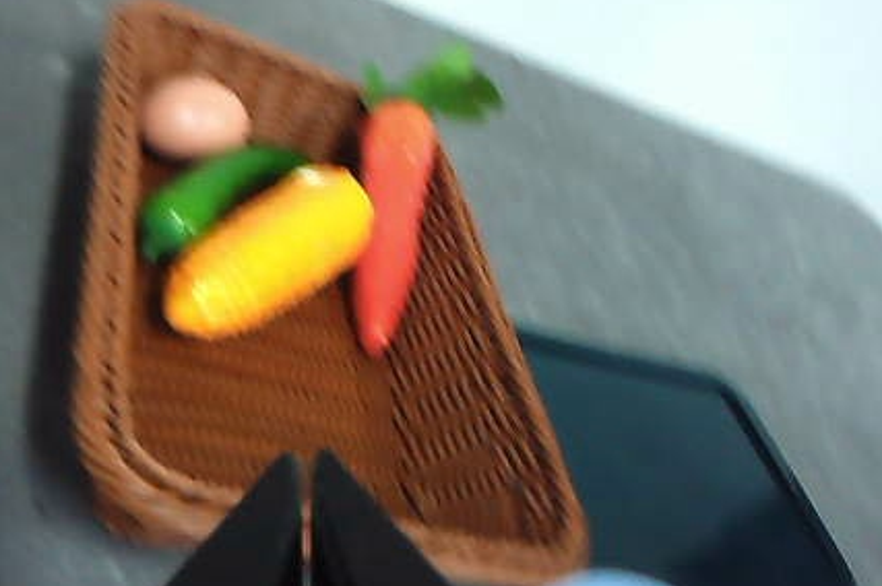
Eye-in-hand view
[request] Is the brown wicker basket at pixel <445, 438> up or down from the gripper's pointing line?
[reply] down
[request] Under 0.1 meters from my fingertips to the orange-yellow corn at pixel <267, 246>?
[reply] no
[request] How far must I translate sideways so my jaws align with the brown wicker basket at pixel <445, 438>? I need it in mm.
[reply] right 60 millimeters
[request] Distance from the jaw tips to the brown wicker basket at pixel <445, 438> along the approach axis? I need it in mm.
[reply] 251 millimeters
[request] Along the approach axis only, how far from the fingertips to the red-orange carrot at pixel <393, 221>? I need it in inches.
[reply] 13 inches
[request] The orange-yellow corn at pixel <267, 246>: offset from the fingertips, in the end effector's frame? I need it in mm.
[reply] left 18 millimeters, down 66 millimeters, forward 269 millimeters
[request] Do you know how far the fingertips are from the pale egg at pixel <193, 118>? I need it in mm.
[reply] 351 millimeters
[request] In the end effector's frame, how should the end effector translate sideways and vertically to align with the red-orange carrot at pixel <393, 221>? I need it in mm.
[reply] right 42 millimeters, down 78 millimeters
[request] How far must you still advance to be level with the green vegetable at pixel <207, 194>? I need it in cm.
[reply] 30 centimeters
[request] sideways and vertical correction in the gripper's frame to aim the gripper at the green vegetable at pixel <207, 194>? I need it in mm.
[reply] left 46 millimeters, down 53 millimeters
